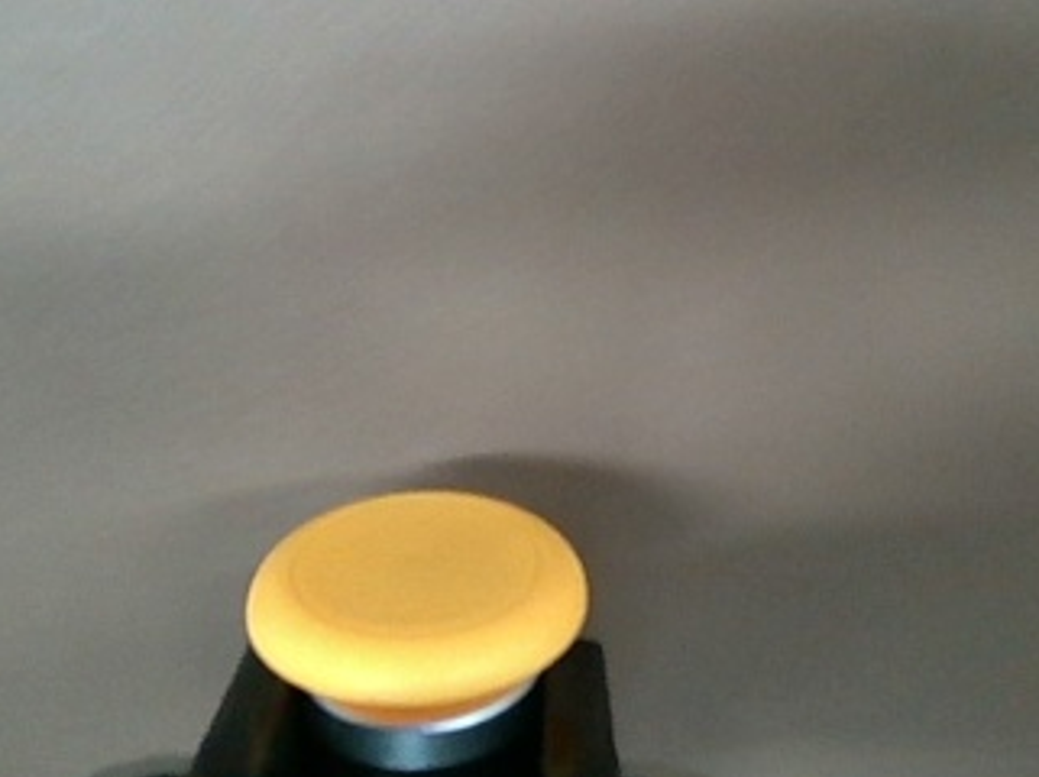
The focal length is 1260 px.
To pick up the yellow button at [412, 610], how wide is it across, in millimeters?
38
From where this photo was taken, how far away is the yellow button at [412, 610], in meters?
0.140
